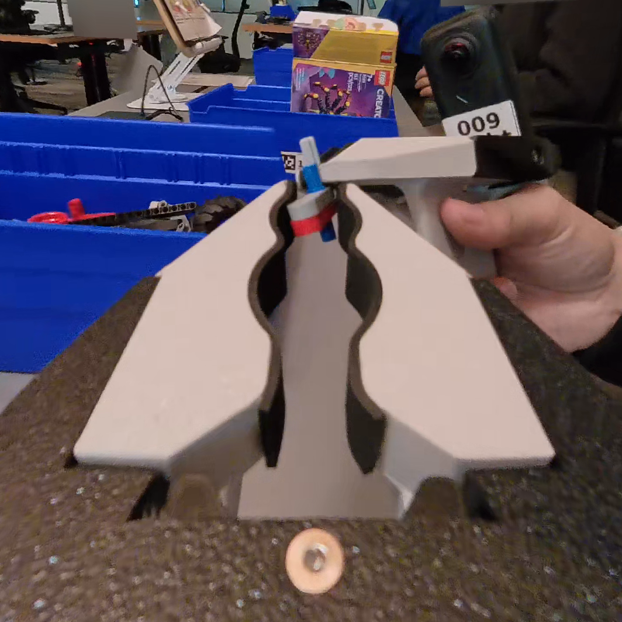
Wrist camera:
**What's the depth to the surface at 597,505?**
2.5 in

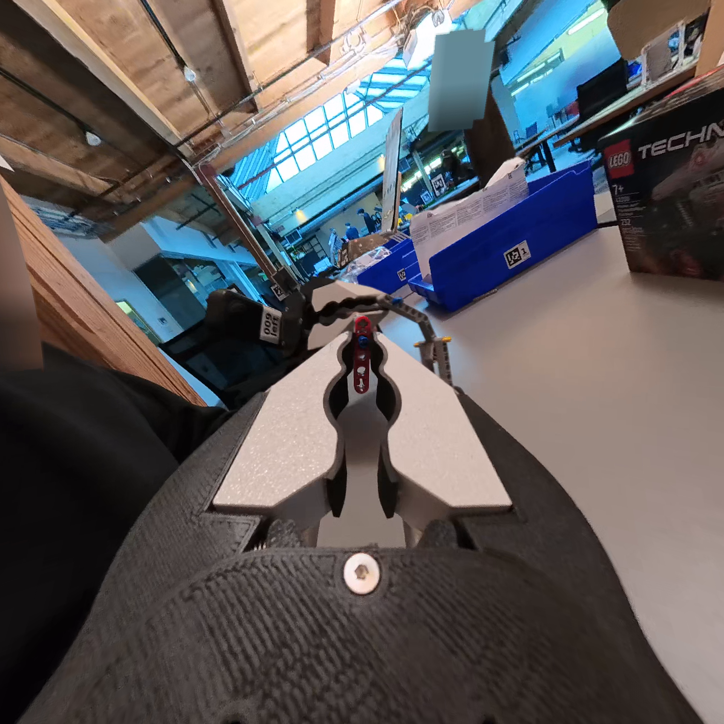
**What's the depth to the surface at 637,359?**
9.1 in

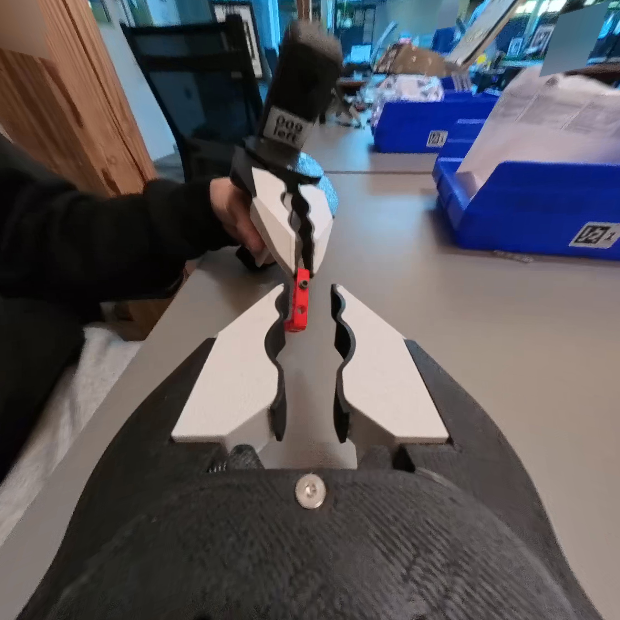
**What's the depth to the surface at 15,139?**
20.2 in

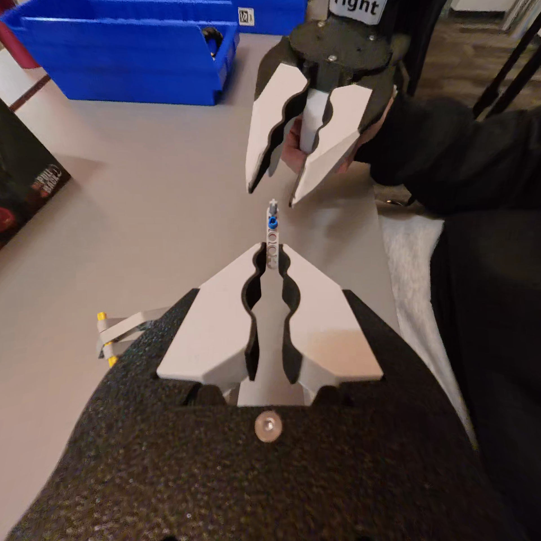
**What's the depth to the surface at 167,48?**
12.7 in

